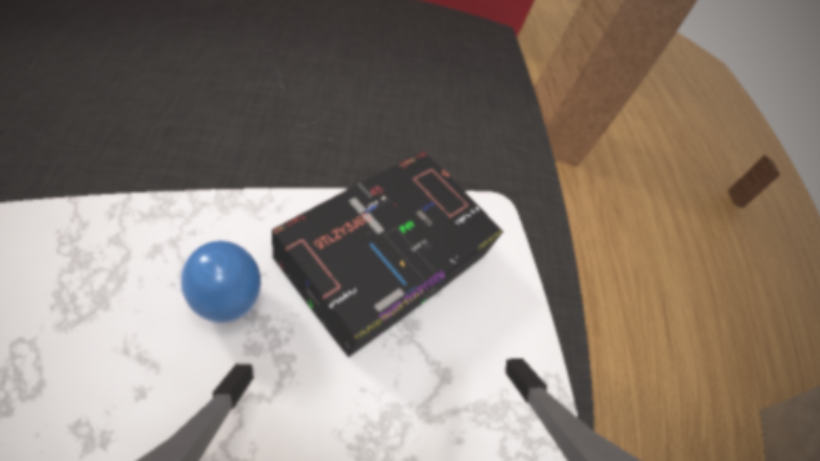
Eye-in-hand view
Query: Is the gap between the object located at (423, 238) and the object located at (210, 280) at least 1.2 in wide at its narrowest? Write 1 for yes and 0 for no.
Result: 0
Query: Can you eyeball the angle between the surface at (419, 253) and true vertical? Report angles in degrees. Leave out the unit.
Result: 90
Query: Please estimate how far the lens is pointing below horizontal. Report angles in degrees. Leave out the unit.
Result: 53
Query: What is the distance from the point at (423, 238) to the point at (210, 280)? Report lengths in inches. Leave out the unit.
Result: 4.5
